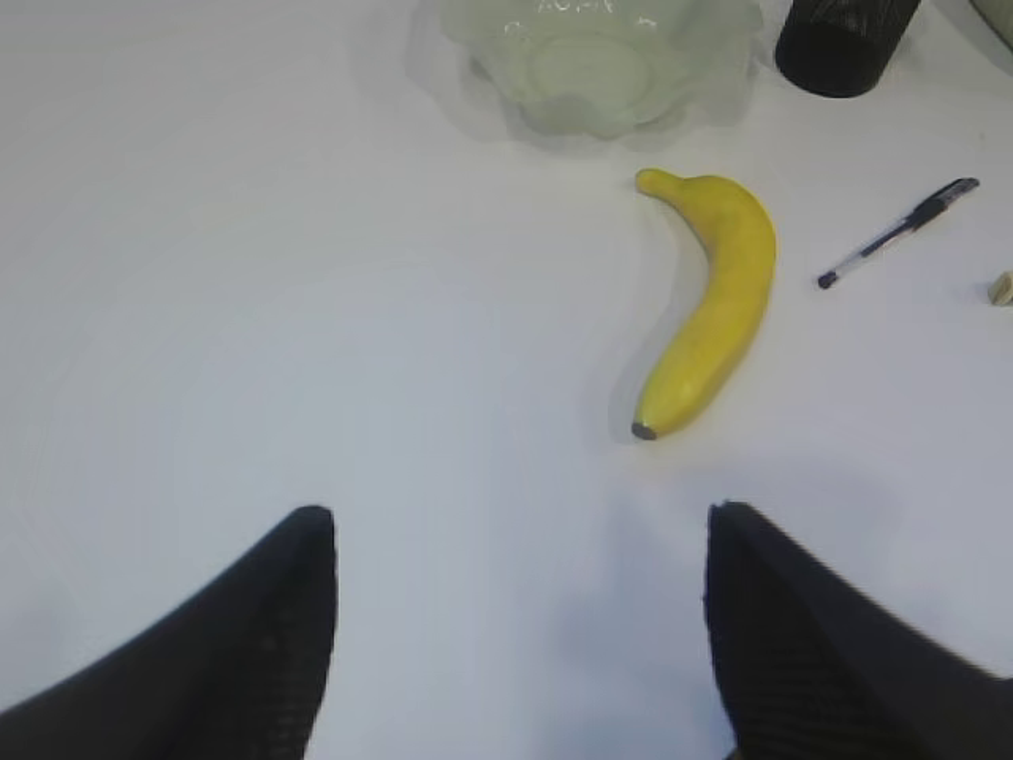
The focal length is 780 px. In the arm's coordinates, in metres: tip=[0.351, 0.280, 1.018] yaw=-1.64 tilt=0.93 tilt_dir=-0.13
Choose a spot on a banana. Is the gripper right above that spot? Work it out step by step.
Banana: pixel (725, 217)
Where the gripper would land: (466, 742)
Error right in the picture ≈ 0.140 m
Error up in the picture ≈ 0.275 m
Picture right, in the arm's axes = (cos(yaw), sin(yaw)) = (cos(-1.64), sin(-1.64)) = (-0.069, -0.998)
Picture up, in the arm's axes = (-sin(yaw), cos(yaw)) = (0.998, -0.069)
Move = error right × picture right + error up × picture up = 0.140 × (-0.069, -0.998) + 0.275 × (0.998, -0.069) = (0.265, -0.159) m
New position = tip + move = (0.351, 0.280) + (0.265, -0.159) = (0.616, 0.121) m
Length of the move = √(0.265² + (-0.159)²) = 0.309 m
Lined up (within 0.02 m)? 0.309 ≥ 0.02, so no
